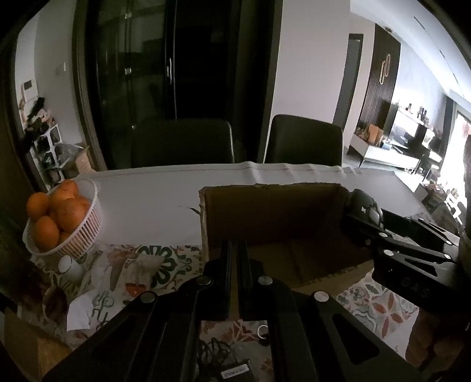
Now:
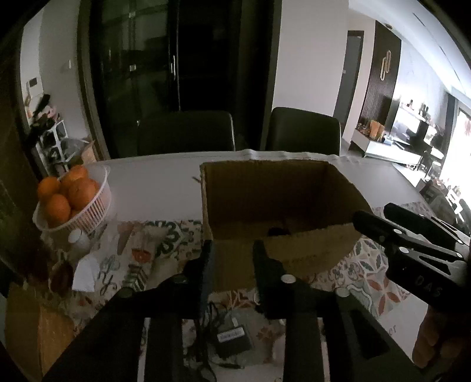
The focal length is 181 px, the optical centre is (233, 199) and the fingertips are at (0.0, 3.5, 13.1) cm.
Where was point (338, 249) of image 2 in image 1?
[347, 283]
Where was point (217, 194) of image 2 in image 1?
[218, 219]
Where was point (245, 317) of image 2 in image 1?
[248, 350]
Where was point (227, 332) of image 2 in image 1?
[231, 370]
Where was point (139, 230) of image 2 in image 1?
[132, 261]
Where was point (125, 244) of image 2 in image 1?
[118, 278]
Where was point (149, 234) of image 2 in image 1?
[143, 265]
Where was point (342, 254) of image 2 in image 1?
[350, 285]
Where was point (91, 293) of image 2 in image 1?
[87, 329]
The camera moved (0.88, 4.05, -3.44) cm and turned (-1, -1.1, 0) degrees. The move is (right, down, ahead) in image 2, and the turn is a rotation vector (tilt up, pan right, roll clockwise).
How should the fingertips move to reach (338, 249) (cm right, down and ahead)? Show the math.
Same point in image 1: (347, 283)
Lens distortion: too large to triangulate
Depth by eye ≈ 22.2 cm
Right of the camera ≈ 15.0 cm
Down from the camera ≈ 7.1 cm
From the fingertips = (right, down, depth) - fingertips = (15.0, 7.1, 22.2) - (0.0, 3.5, 13.1) = (15.0, 3.6, 9.1) cm
Would the fingertips close on that exact spot? no
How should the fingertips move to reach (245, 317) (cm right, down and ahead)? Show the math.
Same point in image 1: (248, 350)
Lens distortion: too large to triangulate
Depth by eye ≈ 24.0 cm
Right of the camera ≈ 1.9 cm
Down from the camera ≈ 18.4 cm
From the fingertips = (right, down, depth) - fingertips = (1.9, 18.4, 24.0) - (0.0, 3.5, 13.1) = (1.9, 14.9, 10.9) cm
Would the fingertips close on that exact spot? no
